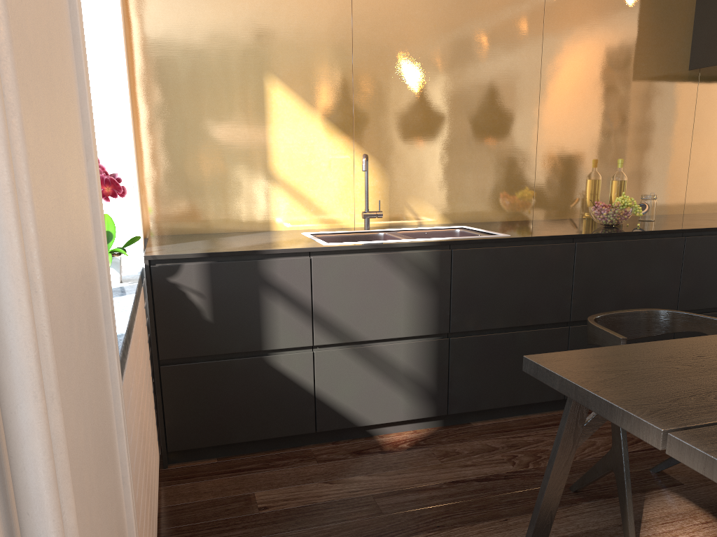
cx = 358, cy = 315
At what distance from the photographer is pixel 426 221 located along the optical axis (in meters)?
3.39

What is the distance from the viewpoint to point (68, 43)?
0.99 metres

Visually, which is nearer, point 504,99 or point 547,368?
point 547,368

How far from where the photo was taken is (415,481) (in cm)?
243

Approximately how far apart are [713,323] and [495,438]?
103cm

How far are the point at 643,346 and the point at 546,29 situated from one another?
223 centimetres

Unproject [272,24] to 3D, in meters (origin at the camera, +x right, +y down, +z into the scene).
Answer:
(-0.41, -1.38, 2.94)

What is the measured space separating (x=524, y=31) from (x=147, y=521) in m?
3.02

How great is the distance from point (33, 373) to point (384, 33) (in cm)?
306

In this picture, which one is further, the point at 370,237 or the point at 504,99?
the point at 504,99

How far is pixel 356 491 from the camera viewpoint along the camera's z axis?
236 cm

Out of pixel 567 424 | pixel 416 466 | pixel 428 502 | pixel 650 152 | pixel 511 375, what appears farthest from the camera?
pixel 650 152

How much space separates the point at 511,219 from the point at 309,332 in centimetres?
156

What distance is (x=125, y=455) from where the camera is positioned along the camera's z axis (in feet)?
4.02

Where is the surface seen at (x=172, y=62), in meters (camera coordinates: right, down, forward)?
(-0.86, -1.17, 2.86)

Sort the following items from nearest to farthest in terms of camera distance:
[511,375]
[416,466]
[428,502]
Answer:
[428,502] → [416,466] → [511,375]

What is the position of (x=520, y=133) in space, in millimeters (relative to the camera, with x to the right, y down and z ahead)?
(899, -1010, 3434)

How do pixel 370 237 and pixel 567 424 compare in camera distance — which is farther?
pixel 370 237

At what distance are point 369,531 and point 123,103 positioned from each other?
6.09 feet

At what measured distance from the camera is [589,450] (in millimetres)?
2675

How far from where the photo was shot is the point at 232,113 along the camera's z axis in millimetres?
2981

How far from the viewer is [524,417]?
3036 mm

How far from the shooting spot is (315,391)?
267 cm
